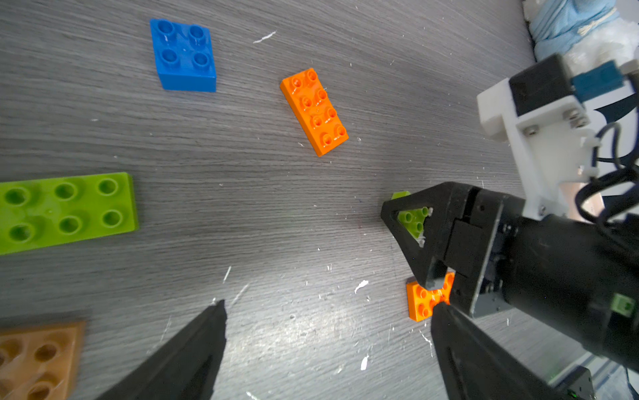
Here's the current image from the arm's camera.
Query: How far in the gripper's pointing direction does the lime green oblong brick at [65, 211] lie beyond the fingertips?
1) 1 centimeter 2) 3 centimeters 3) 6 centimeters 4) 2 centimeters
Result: 2
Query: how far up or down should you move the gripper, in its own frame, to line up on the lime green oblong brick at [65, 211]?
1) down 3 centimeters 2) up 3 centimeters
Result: 2
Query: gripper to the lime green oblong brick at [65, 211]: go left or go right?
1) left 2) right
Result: 1
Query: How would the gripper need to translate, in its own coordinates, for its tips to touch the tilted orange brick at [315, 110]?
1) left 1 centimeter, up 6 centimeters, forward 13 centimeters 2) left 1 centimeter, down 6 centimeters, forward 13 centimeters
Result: 1
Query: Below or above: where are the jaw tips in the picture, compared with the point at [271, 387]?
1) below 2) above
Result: 2
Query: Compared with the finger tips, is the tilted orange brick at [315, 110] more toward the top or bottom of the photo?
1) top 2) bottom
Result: 1
